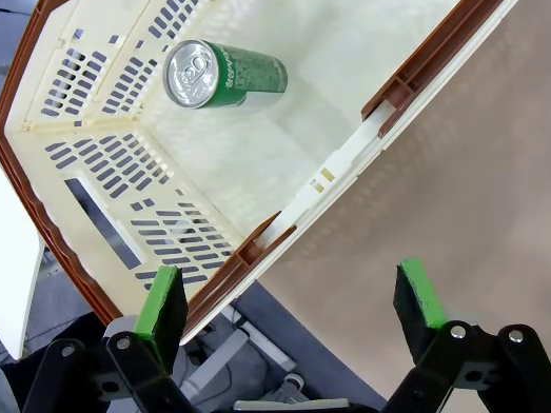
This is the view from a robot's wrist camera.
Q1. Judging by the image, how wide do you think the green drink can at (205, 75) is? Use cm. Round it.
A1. 5 centimeters

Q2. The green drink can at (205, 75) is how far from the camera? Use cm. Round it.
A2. 26 centimeters

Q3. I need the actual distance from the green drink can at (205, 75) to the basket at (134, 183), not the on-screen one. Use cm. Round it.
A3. 16 centimeters

